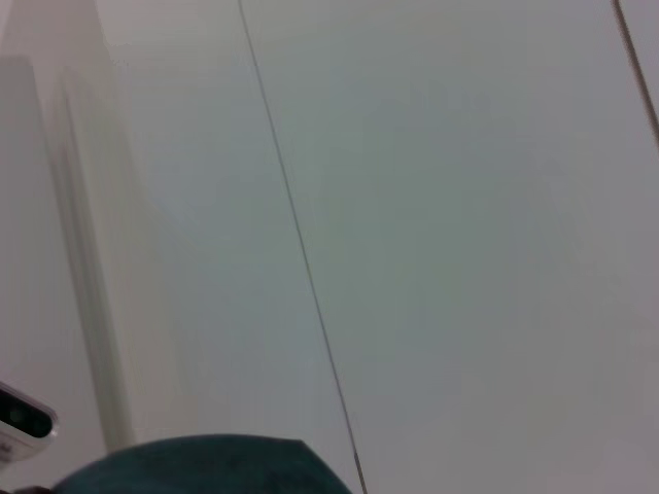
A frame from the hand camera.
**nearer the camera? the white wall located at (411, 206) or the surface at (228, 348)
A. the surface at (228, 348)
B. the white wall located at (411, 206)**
B

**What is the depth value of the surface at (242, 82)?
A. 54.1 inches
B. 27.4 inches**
B

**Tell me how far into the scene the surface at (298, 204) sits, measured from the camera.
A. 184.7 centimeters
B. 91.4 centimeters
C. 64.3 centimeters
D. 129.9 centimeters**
C

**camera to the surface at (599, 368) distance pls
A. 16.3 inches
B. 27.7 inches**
A

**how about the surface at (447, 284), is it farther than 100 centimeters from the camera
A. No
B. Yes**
A

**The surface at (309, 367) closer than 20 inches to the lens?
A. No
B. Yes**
A

